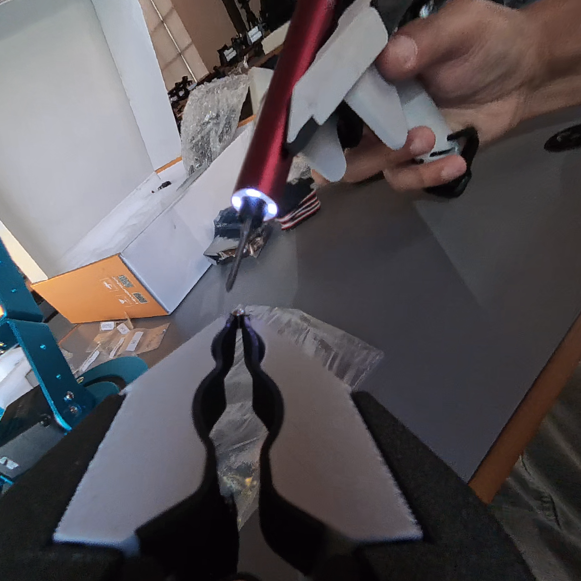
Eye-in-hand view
does the grey table located at (456, 294) sit further than 500 millimetres away from the lens
No

Guess how far pixel (33, 548) is from the lens. No need to be exact. Say it as you would aloud.
Fifty-one millimetres

Give me the range from the camera to pixel (519, 84). No need to be exact. Say it as you would aloud.
Two hundred eighty millimetres

